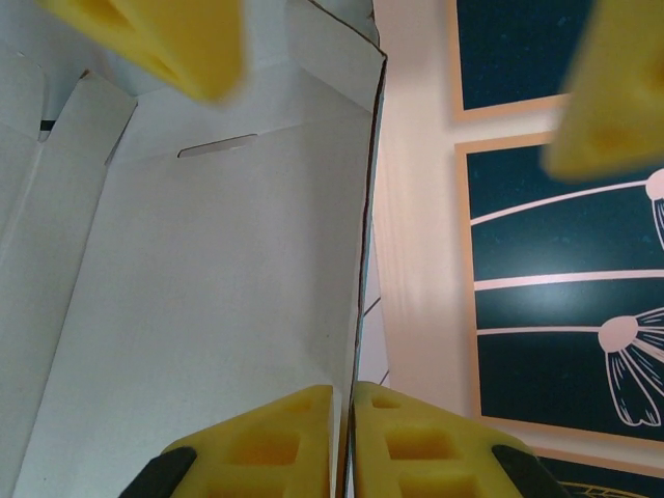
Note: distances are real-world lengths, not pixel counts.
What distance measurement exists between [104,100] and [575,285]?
427 mm

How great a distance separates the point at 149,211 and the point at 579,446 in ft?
1.65

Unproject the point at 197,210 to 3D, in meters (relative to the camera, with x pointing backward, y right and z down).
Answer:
(-0.161, -0.053, -0.017)

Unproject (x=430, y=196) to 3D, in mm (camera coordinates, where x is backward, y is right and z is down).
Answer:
(-448, 108, -62)

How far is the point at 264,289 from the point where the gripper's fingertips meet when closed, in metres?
0.06

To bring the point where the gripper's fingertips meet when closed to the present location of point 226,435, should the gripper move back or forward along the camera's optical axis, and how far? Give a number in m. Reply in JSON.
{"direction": "back", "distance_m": 0.025}

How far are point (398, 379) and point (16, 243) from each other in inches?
17.84

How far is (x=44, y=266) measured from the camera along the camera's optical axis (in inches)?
6.42

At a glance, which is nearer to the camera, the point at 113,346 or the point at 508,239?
the point at 113,346

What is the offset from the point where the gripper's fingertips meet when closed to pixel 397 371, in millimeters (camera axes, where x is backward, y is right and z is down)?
(-427, 82, 116)

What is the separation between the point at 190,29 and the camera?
0.08 metres

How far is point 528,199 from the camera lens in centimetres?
40.8

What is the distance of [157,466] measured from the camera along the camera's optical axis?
0.193 feet

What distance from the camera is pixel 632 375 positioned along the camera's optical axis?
1.338 ft

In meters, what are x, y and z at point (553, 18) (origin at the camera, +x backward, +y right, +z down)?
(-0.363, 0.199, -0.211)

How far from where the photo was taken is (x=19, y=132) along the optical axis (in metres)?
0.15

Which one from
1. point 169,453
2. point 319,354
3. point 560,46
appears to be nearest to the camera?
point 169,453

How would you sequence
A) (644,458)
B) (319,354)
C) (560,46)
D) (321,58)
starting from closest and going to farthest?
(319,354) → (321,58) → (560,46) → (644,458)

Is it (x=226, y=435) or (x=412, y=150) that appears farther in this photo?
(x=412, y=150)

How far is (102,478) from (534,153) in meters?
0.42

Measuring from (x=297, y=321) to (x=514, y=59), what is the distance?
375mm

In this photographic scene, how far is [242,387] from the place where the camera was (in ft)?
0.43

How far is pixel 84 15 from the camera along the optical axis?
7.2cm

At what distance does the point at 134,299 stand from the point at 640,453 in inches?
20.22

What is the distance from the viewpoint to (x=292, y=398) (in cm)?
8.1

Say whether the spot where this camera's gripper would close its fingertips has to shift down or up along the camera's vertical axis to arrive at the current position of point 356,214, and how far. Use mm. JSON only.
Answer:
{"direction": "up", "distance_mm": 46}

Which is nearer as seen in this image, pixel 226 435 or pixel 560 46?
pixel 226 435
